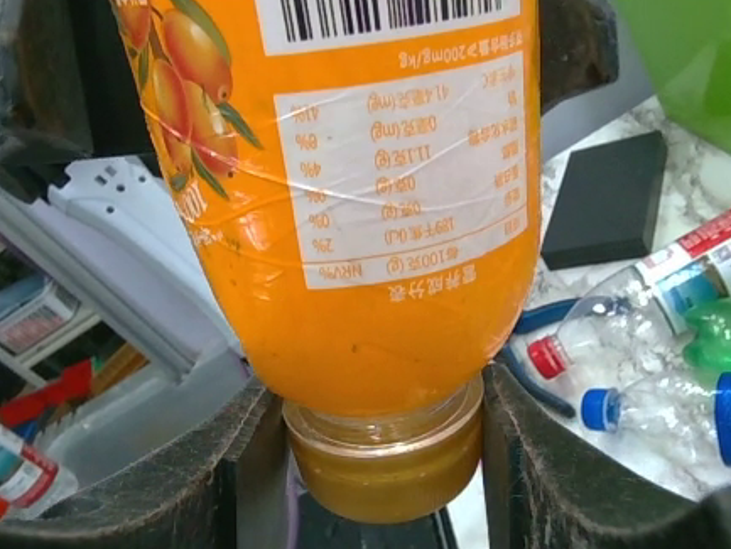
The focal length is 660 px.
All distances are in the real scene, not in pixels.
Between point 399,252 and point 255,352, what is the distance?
0.111 feet

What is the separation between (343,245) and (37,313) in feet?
8.544

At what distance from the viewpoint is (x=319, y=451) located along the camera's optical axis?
122mm

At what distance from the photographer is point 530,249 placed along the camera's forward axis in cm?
10.9

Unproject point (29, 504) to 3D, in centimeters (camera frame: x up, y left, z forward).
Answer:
(-26.6, 38.8, 78.7)

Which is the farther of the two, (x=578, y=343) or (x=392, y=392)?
(x=578, y=343)

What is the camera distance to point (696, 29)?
512 mm

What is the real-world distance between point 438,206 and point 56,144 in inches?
2.80

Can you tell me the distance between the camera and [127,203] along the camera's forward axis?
513mm

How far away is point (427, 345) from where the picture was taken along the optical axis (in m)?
0.103

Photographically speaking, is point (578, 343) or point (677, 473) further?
point (578, 343)

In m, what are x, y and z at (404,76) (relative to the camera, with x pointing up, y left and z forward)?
(0.025, -0.005, 0.083)

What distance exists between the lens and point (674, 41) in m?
0.564

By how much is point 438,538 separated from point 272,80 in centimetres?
47.2

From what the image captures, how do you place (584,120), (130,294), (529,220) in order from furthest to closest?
(130,294) > (584,120) > (529,220)

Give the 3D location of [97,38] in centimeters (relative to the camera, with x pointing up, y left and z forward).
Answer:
(5.6, 6.4, 16.4)

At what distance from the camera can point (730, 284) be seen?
1.471 feet

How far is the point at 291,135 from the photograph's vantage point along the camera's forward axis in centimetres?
8.5

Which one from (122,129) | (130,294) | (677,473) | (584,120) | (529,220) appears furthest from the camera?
(130,294)

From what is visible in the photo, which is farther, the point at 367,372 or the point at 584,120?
the point at 584,120

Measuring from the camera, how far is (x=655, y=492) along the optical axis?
0.246 feet

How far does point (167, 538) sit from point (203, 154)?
0.048m
